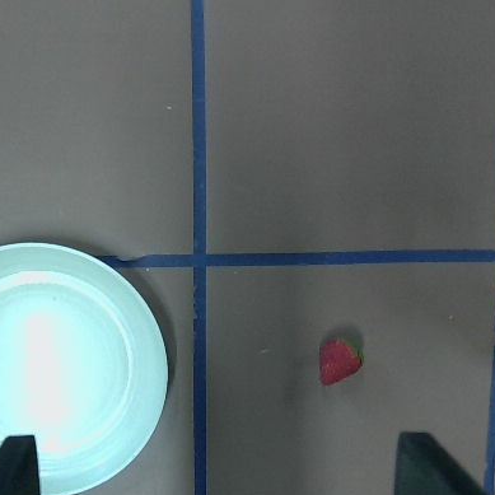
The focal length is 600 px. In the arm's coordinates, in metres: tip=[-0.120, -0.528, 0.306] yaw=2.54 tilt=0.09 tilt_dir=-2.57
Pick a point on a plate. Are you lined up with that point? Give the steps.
Plate: at (31, 340)
Where the gripper would land: (183, 304)
Error right in the image ~ -0.120 m
Error up in the image ~ -0.025 m
Image right, in the arm's axes = (cos(yaw), sin(yaw)) = (cos(2.54), sin(2.54)) = (-0.824, 0.566)
Image up, in the arm's axes = (-sin(yaw), cos(yaw)) = (-0.566, -0.824)
Move = error right * image right + error up * image up = -0.120 * (-0.824, 0.566) + (-0.025) * (-0.566, -0.824) = (0.113, -0.047) m
Target = tip + move = (-0.120, -0.528) + (0.113, -0.047) = (-0.007, -0.575) m
Distance to move = sqrt(0.113**2 + (-0.047)**2) = 0.122 m
Lined up (within 0.02 m)? 0.122 >= 0.02, so no
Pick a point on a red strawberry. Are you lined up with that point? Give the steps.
Red strawberry: at (339, 356)
Where the gripper would land: (183, 304)
Error right in the image ~ 0.118 m
Error up in the image ~ -0.041 m
Image right, in the arm's axes = (cos(yaw), sin(yaw)) = (cos(2.54), sin(2.54)) = (-0.824, 0.566)
Image up, in the arm's axes = (-sin(yaw), cos(yaw)) = (-0.566, -0.824)
Move = error right * image right + error up * image up = 0.118 * (-0.824, 0.566) + (-0.041) * (-0.566, -0.824) = (-0.074, 0.101) m
Target = tip + move = (-0.120, -0.528) + (-0.074, 0.101) = (-0.194, -0.427) m
Distance to move = sqrt((-0.074)**2 + 0.101**2) = 0.125 m
Lined up (within 0.02 m)? 0.125 >= 0.02, so no
